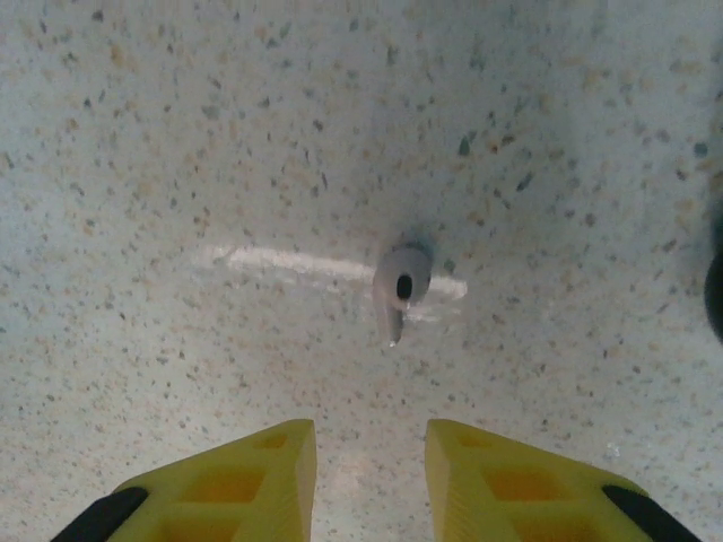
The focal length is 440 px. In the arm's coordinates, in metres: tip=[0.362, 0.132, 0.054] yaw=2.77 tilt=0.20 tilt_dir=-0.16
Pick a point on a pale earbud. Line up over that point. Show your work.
Pale earbud: pixel (401, 280)
Where the gripper would land: (396, 325)
Offset right in the image ≈ 0.003 m
Offset up in the image ≈ 0.023 m
Image right, in the arm's axes = (cos(yaw), sin(yaw)) = (cos(2.77), sin(2.77)) = (-0.932, 0.363)
Image up, in the arm's axes = (-sin(yaw), cos(yaw)) = (-0.363, -0.932)
Move = offset right * image right + offset up * image up = 0.003 * (-0.932, 0.363) + 0.023 * (-0.363, -0.932) = (-0.011, -0.020) m
New position = tip + move = (0.362, 0.132) + (-0.011, -0.020) = (0.351, 0.112) m
Length of the move = sqrt((-0.011)^2 + (-0.020)^2) = 0.023 m
Lined up to begin with (within 0.02 m)? 0.023 >= 0.02, so no
